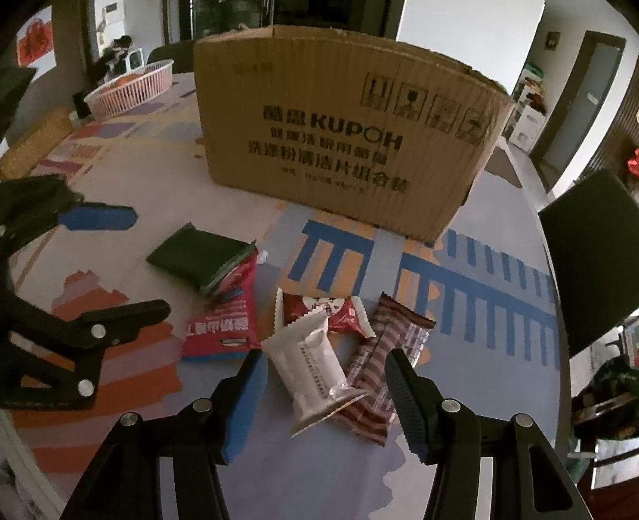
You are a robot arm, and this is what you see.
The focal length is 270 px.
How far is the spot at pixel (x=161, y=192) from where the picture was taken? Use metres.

0.250 metres.

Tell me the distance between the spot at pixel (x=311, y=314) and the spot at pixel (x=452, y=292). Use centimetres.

That's roughly 12.6 centimetres.

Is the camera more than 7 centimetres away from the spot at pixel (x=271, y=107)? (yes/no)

yes

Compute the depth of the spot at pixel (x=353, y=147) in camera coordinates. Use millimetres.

Somewhere near 178 millimetres.

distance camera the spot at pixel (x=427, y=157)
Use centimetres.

Looks like 16.3 centimetres.

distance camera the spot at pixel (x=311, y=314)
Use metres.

Roughly 0.158 metres.

